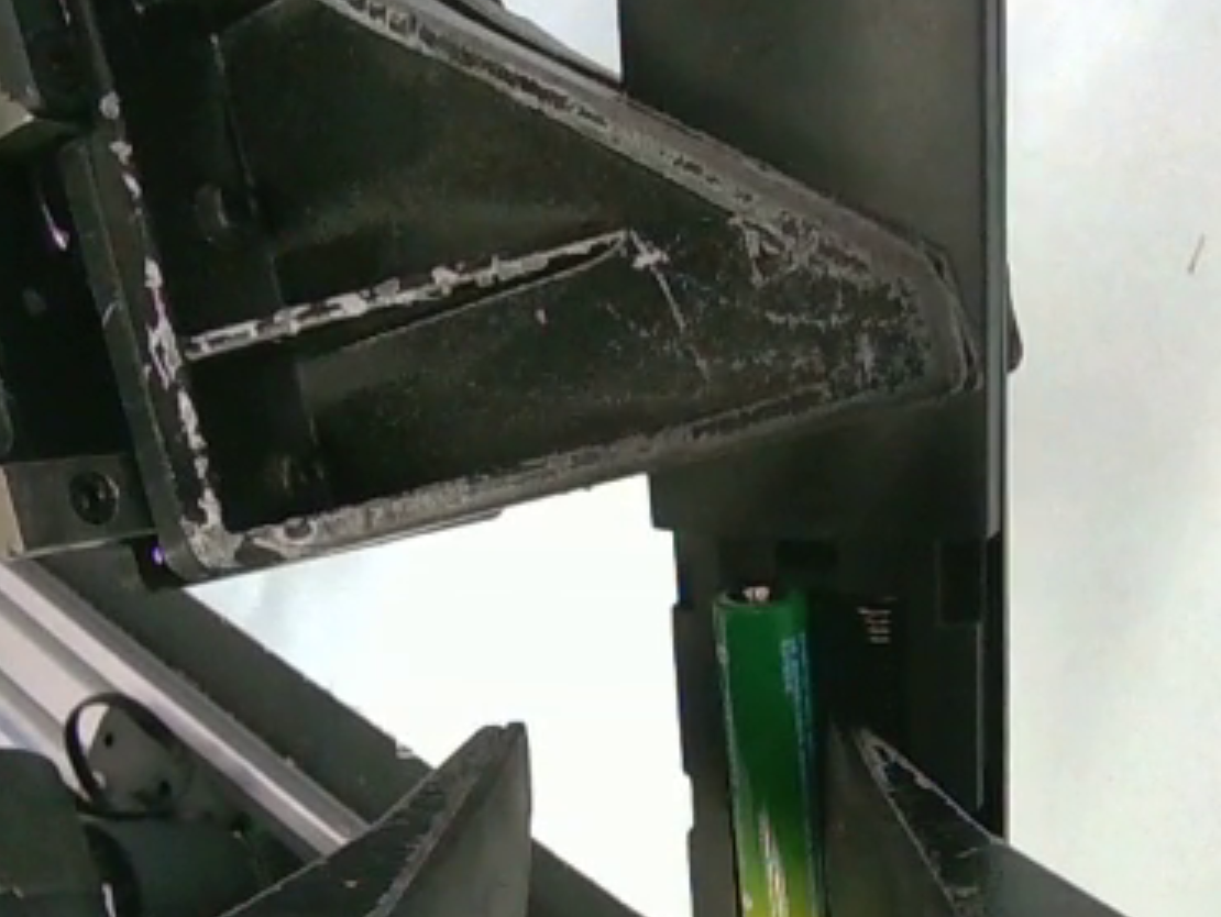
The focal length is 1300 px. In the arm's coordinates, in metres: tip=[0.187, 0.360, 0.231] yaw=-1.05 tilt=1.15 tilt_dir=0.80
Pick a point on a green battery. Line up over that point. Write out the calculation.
Green battery: at (763, 641)
Where the gripper would land: (685, 755)
Gap right in the picture ≈ 0.015 m
Gap up in the picture ≈ 0.011 m
Picture right, in the arm's axes = (cos(yaw), sin(yaw)) = (cos(-1.05), sin(-1.05)) = (0.498, -0.867)
Picture up, in the arm's axes = (-sin(yaw), cos(yaw)) = (0.867, 0.498)
Move = gap right × picture right + gap up × picture up = 0.015 × (0.498, -0.867) + 0.011 × (0.867, 0.498) = (0.017, -0.008) m
Goal = tip + move = (0.187, 0.360) + (0.017, -0.008) = (0.204, 0.352) m
Distance to move = √(0.017² + (-0.008)²) = 0.019 m
Lined up before moving (within 0.02 m)? 0.019 < 0.02, so yes
